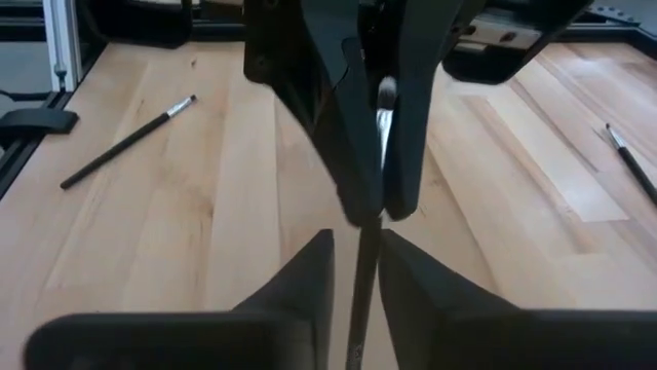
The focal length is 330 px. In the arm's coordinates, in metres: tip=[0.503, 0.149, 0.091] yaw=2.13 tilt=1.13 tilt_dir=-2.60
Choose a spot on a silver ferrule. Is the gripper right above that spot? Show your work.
Silver ferrule: pixel (385, 113)
Where the gripper would land: (358, 243)
Error right in the picture ≈ 0.006 m
Error up in the picture ≈ 0.020 m
Picture right, in the arm's axes = (cos(yaw), sin(yaw)) = (cos(2.13), sin(2.13)) = (-0.531, 0.848)
Picture up, in the arm's axes = (-sin(yaw), cos(yaw)) = (-0.848, -0.531)
Move = error right × picture right + error up × picture up = 0.006 × (-0.531, 0.848) + 0.020 × (-0.848, -0.531) = (-0.020, -0.006) m
New position = tip + move = (0.503, 0.149) + (-0.020, -0.006) = (0.483, 0.143) m
Distance to move = √((-0.020)² + (-0.006)²) = 0.021 m
Lined up (within 0.02 m)? 0.021 ≥ 0.02, so no
